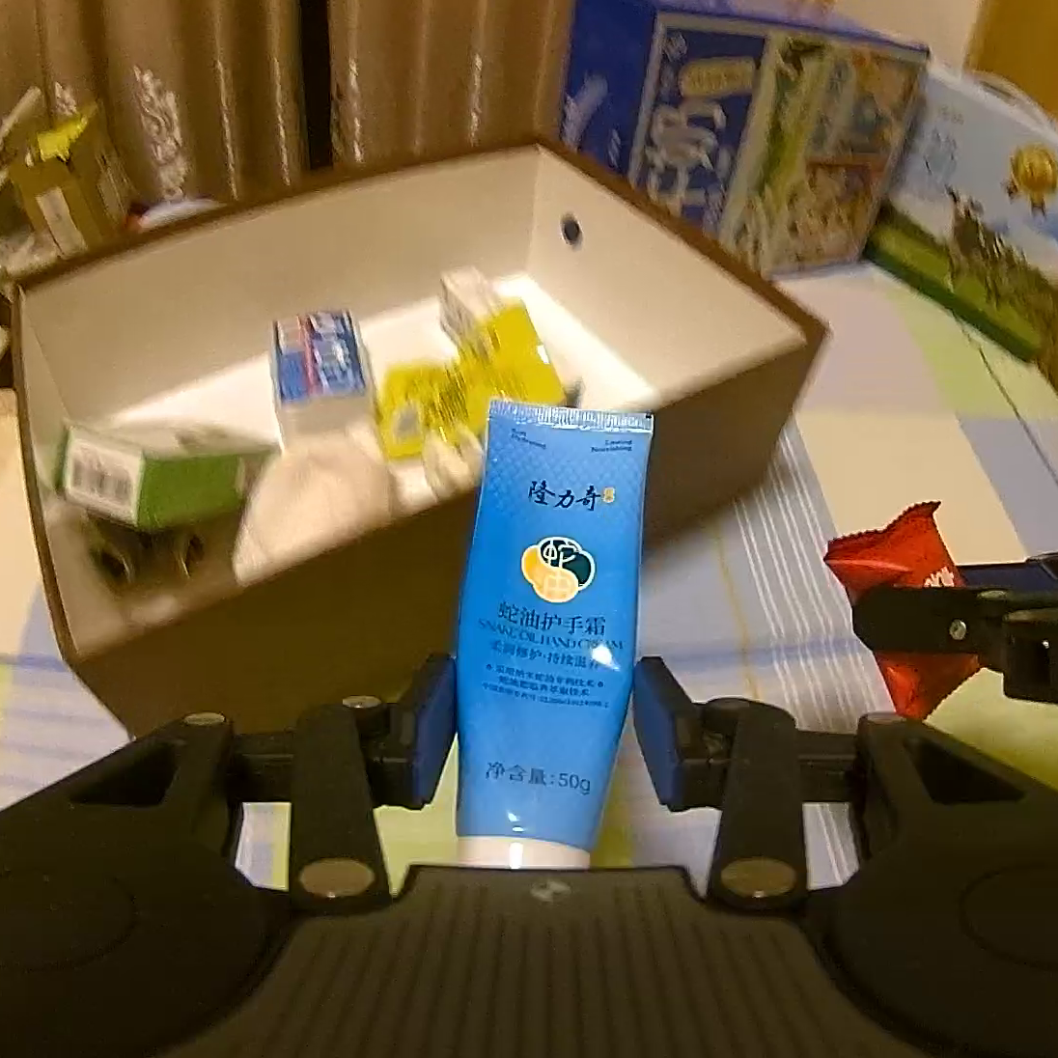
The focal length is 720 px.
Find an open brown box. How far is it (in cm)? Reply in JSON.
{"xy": [761, 424], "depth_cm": 33.8}
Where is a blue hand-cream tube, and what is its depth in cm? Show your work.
Position in the image: (553, 619)
Endpoints: (456, 629), (635, 644)
Apparent span = sqrt((635 - 456)^2 + (644 - 629)^2) = 180 px
Physical span ≈ 4.0 cm
Distance = focal length * physical span / apparent span = 720 * 4.0 / 180 = 16.0 cm
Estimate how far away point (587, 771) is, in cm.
14.4
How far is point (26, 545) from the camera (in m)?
0.319
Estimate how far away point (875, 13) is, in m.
0.673
